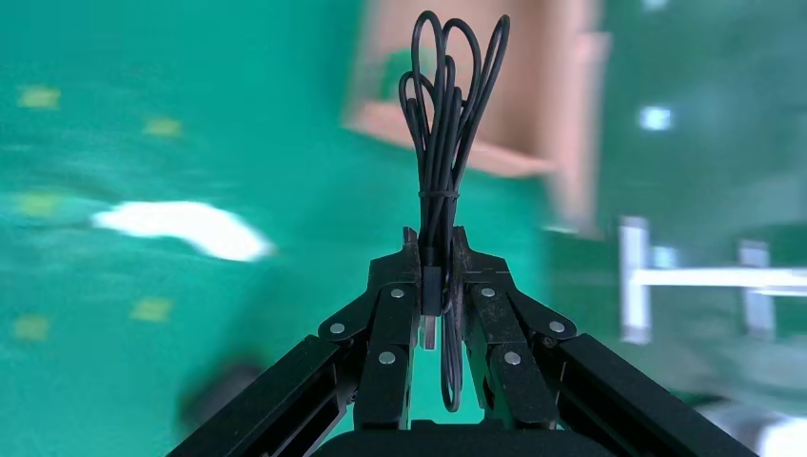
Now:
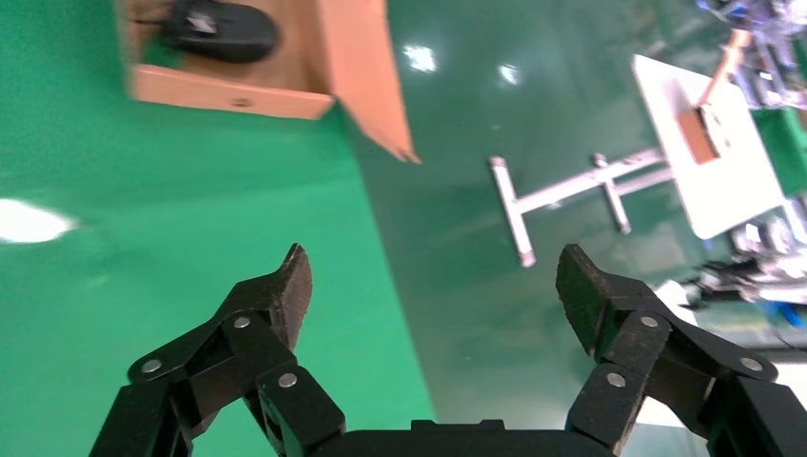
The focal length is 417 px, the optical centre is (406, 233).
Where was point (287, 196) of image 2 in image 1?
hidden
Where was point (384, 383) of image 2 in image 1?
out of view
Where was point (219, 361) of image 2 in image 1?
on the gripper
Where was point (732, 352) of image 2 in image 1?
on the gripper
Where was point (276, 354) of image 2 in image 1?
on the gripper
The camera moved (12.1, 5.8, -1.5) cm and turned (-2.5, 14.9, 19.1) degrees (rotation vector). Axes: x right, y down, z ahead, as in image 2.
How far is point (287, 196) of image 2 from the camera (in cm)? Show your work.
Same point in image 1: hidden, so can't triangulate
Estimated depth ~ 40.0 cm
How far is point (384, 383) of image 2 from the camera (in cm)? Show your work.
Same point in image 1: out of view, so can't triangulate
Estimated depth ~ 41.5 cm
